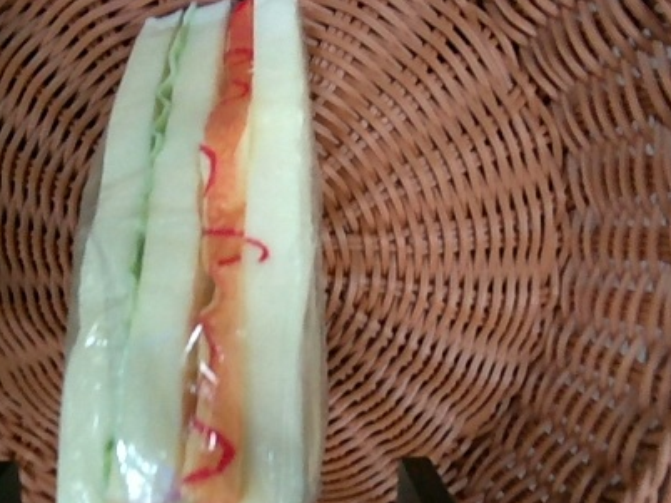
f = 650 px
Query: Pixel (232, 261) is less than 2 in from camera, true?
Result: No.
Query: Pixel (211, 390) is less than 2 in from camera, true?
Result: No.
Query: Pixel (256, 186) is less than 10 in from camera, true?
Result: Yes.
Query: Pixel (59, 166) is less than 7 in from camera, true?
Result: No.
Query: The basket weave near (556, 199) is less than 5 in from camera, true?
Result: No.
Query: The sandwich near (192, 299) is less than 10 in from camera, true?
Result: Yes.
